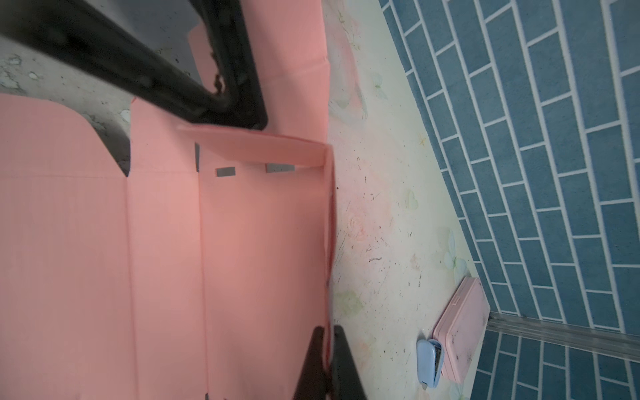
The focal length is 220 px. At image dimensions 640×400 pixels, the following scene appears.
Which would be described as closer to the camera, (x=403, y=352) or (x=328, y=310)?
(x=328, y=310)

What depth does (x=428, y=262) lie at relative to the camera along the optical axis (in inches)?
16.55

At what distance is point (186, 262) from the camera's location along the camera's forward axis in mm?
155

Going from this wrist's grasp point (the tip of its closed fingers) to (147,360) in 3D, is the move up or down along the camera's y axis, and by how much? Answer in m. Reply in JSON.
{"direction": "down", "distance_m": 0.041}

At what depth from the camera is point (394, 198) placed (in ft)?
1.235

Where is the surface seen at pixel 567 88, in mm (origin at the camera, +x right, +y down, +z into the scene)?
(380, -179, 355)

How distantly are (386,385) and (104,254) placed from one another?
0.337 metres

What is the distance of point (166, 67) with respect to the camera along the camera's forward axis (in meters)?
0.060

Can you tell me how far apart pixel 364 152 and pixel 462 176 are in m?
0.305

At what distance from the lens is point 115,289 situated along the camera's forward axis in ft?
0.457

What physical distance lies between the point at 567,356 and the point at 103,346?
2.617 feet

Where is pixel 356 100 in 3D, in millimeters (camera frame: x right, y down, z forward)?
(48, -156, 345)

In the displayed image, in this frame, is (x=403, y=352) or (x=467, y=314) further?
(x=467, y=314)

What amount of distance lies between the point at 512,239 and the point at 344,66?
502 millimetres

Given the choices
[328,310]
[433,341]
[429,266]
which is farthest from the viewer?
[429,266]

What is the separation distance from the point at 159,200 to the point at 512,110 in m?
0.541

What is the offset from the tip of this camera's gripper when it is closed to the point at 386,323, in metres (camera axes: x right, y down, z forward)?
(0.088, 0.101, 0.226)

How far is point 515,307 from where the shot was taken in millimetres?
585

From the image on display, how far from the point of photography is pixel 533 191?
44.3 cm

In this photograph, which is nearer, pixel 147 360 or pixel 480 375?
pixel 147 360

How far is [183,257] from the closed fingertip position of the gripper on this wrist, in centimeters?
11.5

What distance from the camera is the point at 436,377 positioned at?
0.341m

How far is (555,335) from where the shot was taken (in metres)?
0.519

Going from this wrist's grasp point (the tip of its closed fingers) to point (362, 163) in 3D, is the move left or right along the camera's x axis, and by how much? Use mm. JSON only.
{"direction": "right", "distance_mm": 57}

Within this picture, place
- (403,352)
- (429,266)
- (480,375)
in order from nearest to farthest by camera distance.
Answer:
(403,352) < (429,266) < (480,375)

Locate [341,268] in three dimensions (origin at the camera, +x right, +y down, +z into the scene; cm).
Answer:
(2.0, 6.9, 28.0)
